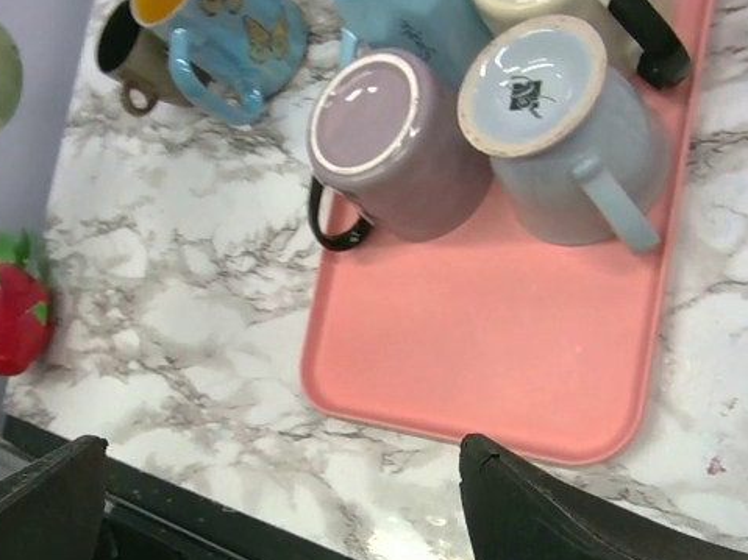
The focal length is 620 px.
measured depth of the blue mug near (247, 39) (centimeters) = 45.2
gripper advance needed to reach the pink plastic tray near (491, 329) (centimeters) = 17.3
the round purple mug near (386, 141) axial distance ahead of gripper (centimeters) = 22.3
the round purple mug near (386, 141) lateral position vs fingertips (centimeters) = right: 5.1
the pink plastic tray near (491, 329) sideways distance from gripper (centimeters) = right: 11.8
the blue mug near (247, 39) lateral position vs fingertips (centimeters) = left: 3.4
